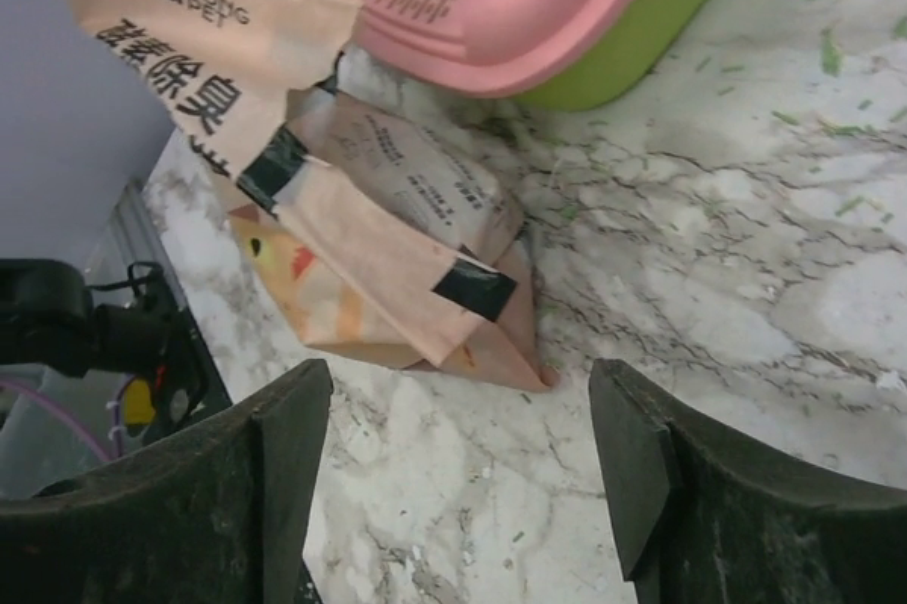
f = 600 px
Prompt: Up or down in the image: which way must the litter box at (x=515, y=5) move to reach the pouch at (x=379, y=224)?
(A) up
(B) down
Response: (B) down

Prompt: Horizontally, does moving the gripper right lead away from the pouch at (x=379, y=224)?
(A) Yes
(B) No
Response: (A) Yes

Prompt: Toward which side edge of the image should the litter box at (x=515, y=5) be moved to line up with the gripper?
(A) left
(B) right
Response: (A) left

